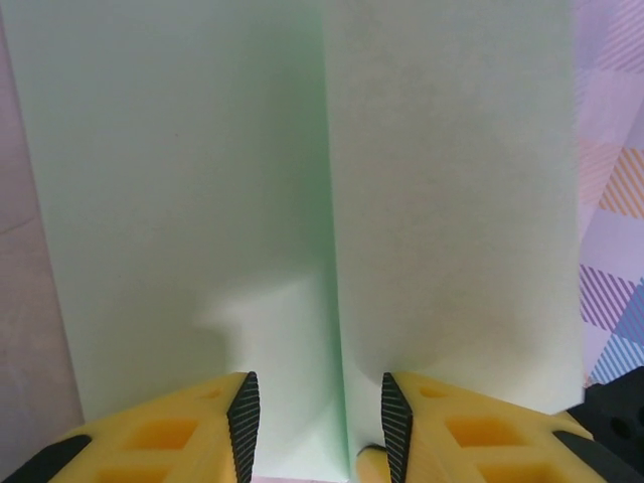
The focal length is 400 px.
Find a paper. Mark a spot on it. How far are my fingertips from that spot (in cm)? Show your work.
Where the fingertips would meet: at (319, 392), depth ≈ 9.3 cm
Paper: at (455, 175), depth ≈ 8.2 cm
Ahead = object depth − fingertip depth = 8.2 − 9.3 = -1.1 cm
Right of the fingertips ≈ 2.8 cm
Down from the fingertips ≈ -4.9 cm
Distance = √(ahead² + right² + down²) = √((-1.1)² + 2.8² + (-4.9)²) = 5.7 cm
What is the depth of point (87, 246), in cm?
6.2
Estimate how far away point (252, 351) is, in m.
0.102
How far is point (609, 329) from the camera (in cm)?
59.1
